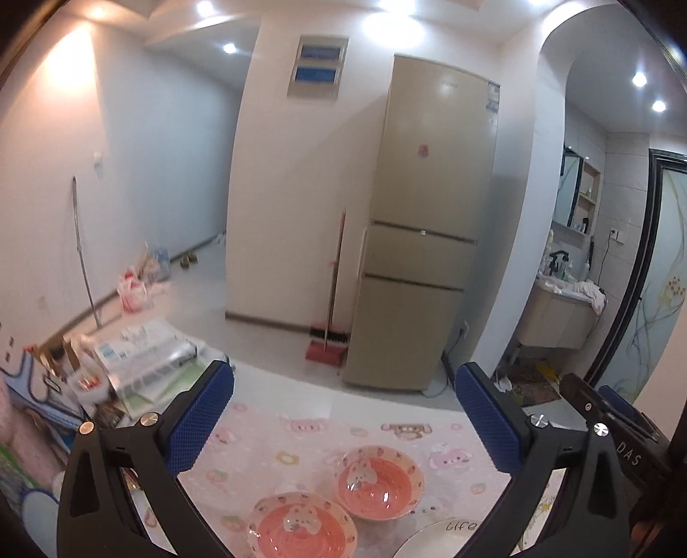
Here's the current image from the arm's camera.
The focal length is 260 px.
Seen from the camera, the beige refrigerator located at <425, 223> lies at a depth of 3.6 ft.
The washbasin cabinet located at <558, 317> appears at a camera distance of 4.2 ft.
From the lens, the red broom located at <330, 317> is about 5.1 ft away.
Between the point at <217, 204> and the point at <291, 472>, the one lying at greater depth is the point at <217, 204>.
